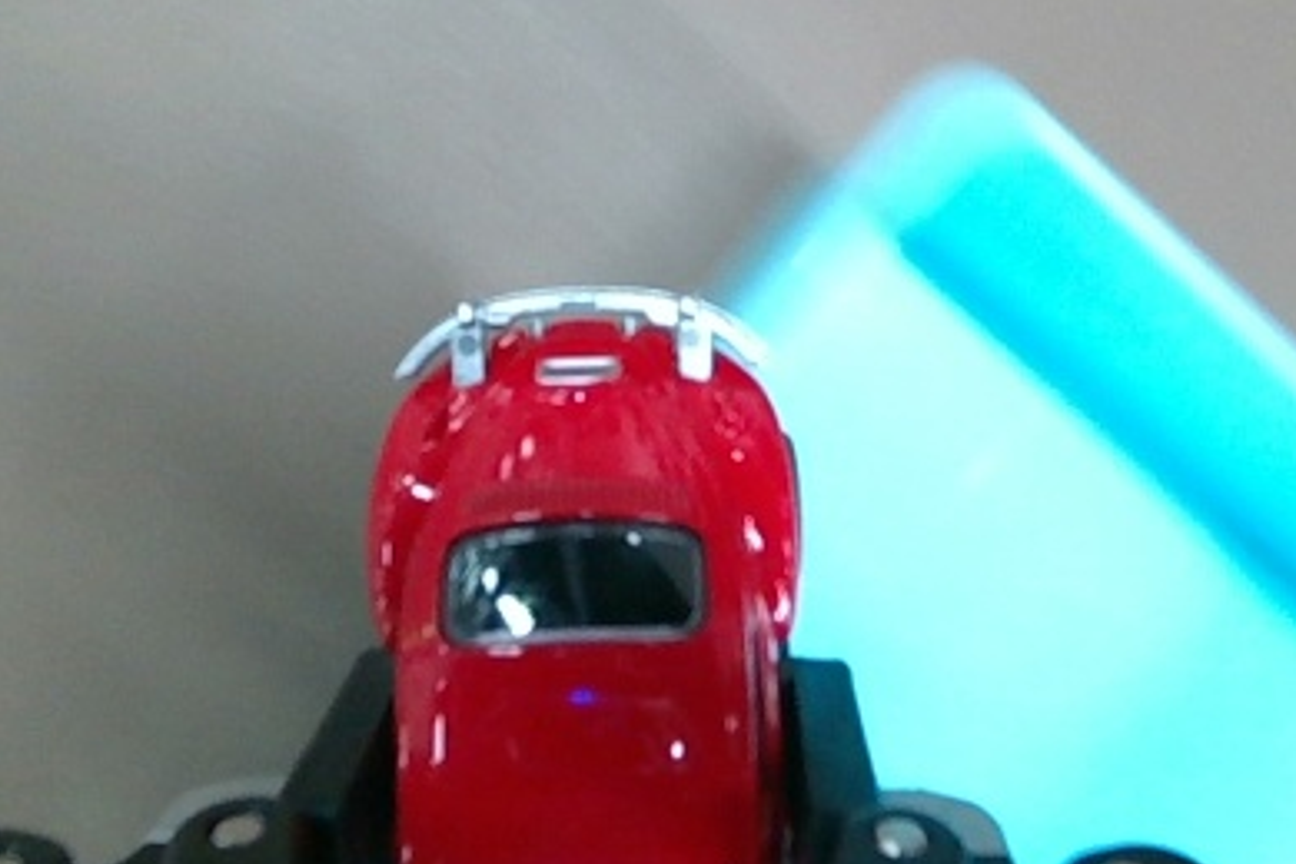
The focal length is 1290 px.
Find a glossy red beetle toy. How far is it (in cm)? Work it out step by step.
Pixel: (583, 709)
Edge pixels: (393, 672), (782, 672)
Apparent span = 782 - 393 = 389 px
Actual span ~ 3.9 cm
Depth = focal length * actual span / apparent span = 1290 * 3.9 / 389 = 12.9 cm
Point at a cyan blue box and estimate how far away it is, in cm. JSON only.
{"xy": [1188, 593], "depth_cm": 33.3}
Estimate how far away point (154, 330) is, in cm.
28.9
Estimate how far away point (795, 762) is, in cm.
13.4
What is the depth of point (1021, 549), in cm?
32.6
